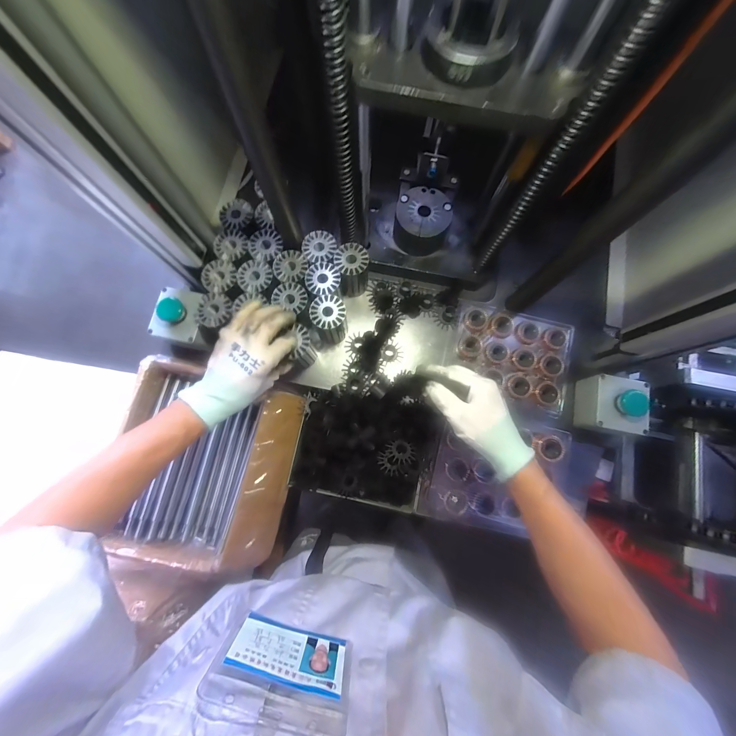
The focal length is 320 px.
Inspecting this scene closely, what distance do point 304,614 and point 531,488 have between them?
0.26 m

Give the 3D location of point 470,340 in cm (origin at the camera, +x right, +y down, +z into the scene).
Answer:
(16.7, -4.4, 52.7)

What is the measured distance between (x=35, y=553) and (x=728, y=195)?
82.2 centimetres

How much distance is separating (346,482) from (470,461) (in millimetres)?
199

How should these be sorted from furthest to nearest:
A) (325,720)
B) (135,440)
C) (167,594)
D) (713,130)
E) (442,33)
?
(167,594) > (135,440) > (442,33) > (713,130) > (325,720)

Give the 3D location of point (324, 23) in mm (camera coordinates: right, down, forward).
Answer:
(-34, -272, 256)

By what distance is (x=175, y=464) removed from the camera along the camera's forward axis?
1.741 feet

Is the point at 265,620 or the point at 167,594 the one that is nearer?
the point at 265,620

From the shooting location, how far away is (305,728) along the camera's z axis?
206 millimetres

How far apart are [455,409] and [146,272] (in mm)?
2214

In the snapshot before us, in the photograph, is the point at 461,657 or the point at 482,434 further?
the point at 482,434

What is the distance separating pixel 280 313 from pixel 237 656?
34.9 cm

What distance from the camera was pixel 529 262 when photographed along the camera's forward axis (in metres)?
0.56

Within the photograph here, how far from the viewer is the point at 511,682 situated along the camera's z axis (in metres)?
0.25

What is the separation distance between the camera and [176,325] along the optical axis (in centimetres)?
49.8

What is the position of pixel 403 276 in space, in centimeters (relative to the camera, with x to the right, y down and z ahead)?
(6.2, -15.9, 56.3)

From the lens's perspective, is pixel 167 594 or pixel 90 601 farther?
pixel 167 594

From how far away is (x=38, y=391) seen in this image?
2.326ft

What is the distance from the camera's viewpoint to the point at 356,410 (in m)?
0.51

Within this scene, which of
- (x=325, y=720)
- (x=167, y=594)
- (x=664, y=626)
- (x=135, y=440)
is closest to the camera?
(x=325, y=720)

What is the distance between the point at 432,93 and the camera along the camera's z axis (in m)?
0.29

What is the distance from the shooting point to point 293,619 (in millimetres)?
299

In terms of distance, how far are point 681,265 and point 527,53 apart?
37.7 cm
